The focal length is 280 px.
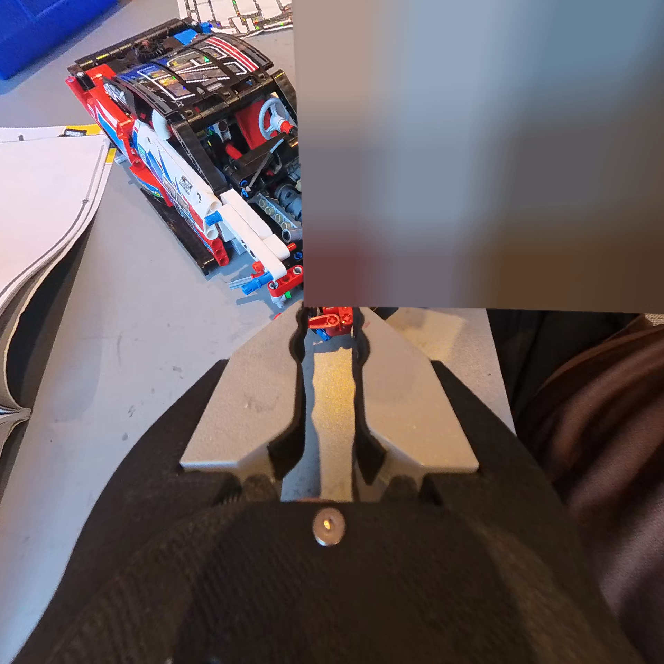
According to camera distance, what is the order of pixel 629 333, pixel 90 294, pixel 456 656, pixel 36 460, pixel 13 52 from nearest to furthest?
pixel 456 656, pixel 36 460, pixel 90 294, pixel 629 333, pixel 13 52

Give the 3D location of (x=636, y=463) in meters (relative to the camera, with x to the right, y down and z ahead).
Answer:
(0.155, 0.067, 0.141)

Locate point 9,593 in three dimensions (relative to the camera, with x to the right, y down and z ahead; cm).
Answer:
(-14.6, 11.9, 12.6)

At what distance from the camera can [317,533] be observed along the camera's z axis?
0.050 meters

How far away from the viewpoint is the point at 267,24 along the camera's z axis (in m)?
0.318

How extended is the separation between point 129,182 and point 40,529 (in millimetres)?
237

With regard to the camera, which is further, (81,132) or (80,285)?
(81,132)

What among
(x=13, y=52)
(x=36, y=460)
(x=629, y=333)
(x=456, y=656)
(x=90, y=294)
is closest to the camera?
(x=456, y=656)

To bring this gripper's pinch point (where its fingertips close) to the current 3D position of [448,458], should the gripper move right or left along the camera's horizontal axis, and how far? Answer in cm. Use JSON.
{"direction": "right", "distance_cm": 2.7}

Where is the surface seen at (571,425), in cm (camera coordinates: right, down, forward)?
(15.7, 6.1, 18.3)

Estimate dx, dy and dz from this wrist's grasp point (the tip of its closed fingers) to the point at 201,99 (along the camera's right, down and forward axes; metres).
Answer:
(-0.072, -0.113, 0.001)

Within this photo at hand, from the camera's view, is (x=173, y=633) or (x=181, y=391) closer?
(x=173, y=633)

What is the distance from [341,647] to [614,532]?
0.177 m

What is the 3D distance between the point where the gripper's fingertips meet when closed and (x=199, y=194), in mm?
97

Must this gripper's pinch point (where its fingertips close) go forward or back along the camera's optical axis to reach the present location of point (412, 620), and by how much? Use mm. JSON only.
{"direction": "back", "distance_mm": 112}

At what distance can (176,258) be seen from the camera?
7.76 inches

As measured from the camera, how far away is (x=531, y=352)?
0.256 meters

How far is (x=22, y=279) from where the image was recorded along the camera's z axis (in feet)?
0.521

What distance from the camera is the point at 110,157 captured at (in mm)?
238

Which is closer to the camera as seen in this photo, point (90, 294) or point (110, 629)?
point (110, 629)

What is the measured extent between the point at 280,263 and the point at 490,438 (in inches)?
4.55

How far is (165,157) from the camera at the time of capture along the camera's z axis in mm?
164

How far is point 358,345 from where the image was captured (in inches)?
4.21

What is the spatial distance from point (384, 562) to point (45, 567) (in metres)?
0.181

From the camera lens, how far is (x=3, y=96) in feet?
0.900

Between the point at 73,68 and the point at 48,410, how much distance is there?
0.804 feet

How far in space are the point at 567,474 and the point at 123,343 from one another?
0.933 feet
